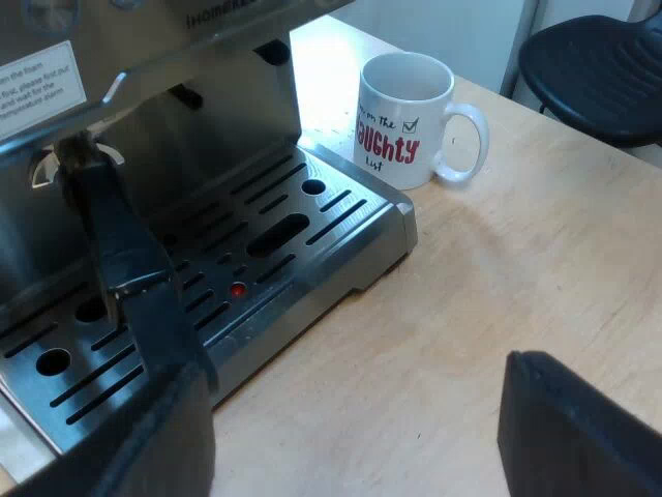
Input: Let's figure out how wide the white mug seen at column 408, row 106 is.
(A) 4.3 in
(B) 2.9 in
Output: A
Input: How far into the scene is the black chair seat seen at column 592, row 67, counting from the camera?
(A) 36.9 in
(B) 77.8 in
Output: A
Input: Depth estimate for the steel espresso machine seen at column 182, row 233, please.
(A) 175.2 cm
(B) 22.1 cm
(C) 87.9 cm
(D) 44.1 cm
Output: D
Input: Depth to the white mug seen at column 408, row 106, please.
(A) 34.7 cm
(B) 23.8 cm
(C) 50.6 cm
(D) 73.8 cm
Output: C
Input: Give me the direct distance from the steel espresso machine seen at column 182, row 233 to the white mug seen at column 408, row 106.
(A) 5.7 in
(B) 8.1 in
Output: B
